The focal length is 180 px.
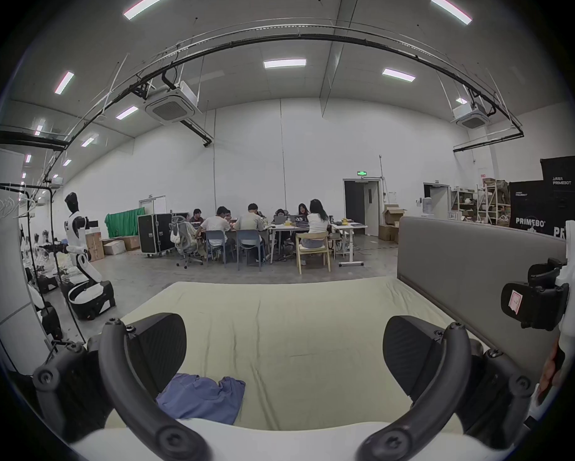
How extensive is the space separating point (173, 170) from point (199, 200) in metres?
1.86

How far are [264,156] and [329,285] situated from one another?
5.69m

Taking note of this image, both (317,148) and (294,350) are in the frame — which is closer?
(294,350)

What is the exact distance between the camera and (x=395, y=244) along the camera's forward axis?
4.80 meters

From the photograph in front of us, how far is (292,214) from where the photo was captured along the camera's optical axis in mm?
6187

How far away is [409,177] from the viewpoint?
232.18 inches

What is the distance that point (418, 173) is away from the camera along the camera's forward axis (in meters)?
5.86

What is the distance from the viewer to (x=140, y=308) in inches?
35.04

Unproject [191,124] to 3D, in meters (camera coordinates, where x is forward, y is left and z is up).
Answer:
(4.242, 2.900, 3.216)

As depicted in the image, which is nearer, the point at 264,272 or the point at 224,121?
the point at 264,272

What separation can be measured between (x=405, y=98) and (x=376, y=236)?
19.213ft

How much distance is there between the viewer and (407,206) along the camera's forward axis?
6.02m

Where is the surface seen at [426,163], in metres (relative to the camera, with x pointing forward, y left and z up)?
(5.761, -6.019, 2.910)

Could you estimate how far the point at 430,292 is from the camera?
83.9cm

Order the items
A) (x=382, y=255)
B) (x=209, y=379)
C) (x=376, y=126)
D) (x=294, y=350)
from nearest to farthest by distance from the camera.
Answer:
(x=209, y=379), (x=294, y=350), (x=382, y=255), (x=376, y=126)

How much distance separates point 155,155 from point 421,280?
9.19 metres

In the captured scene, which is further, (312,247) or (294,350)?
(312,247)

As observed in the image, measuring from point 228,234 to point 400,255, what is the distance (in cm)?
332.6

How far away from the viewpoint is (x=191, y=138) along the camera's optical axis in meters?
5.93

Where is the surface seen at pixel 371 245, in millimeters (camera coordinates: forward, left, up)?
(5061, -2576, -445)

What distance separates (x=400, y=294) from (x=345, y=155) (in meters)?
5.98

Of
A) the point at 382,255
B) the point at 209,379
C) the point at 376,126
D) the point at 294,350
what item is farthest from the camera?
the point at 376,126

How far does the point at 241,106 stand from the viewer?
574.5cm
